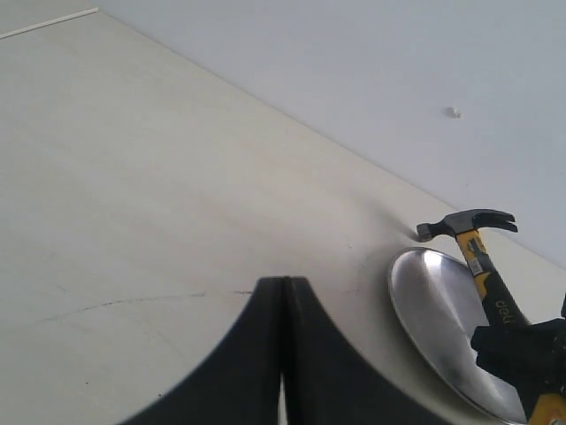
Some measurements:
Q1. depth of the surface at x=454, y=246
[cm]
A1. About 57.6 cm

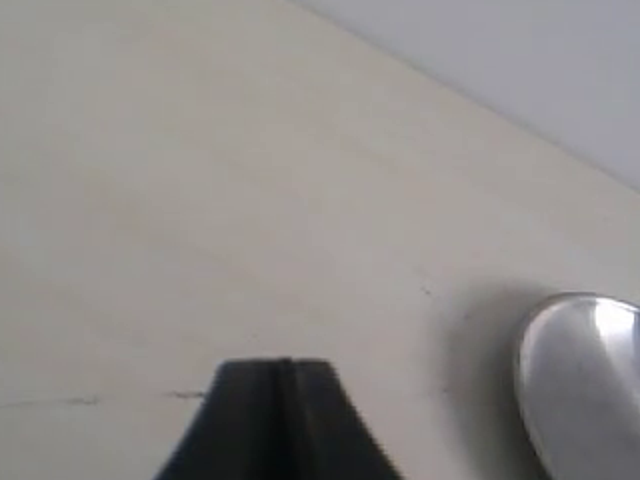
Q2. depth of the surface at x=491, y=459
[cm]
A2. About 41.2 cm

